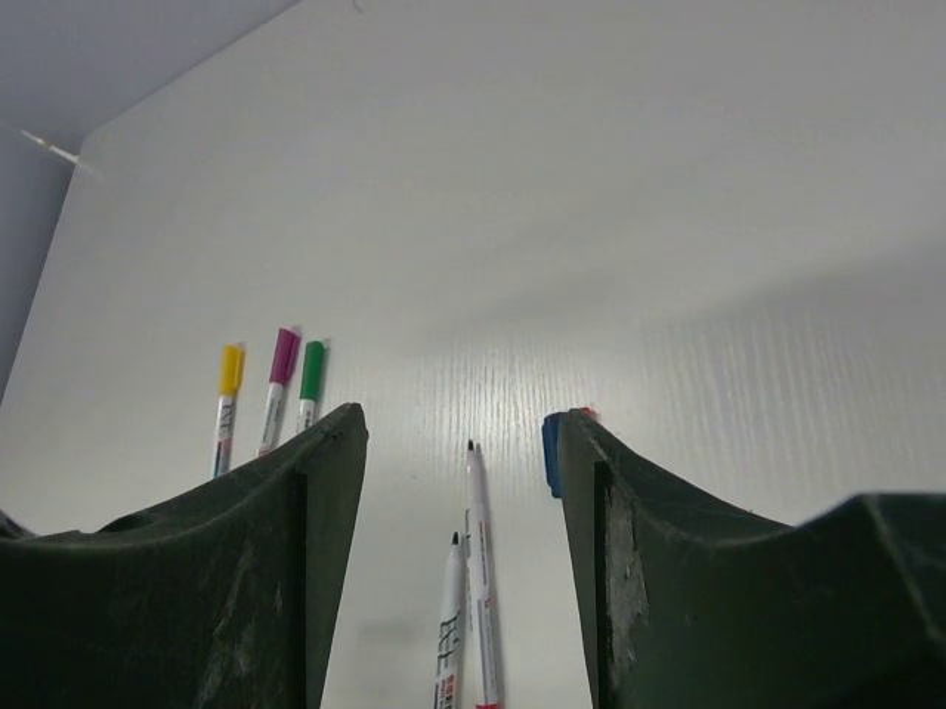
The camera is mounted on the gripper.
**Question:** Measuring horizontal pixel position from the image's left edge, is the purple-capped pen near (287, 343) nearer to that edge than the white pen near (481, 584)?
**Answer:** Yes.

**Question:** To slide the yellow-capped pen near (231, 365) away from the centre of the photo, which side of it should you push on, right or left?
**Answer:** Right.

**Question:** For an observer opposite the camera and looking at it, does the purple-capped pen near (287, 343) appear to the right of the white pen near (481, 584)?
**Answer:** Yes.

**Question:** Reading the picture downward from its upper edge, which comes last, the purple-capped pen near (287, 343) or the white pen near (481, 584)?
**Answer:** The white pen.

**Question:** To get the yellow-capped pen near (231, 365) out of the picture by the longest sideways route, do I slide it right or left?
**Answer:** Right.

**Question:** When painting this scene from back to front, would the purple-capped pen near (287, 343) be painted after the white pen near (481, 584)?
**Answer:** No.

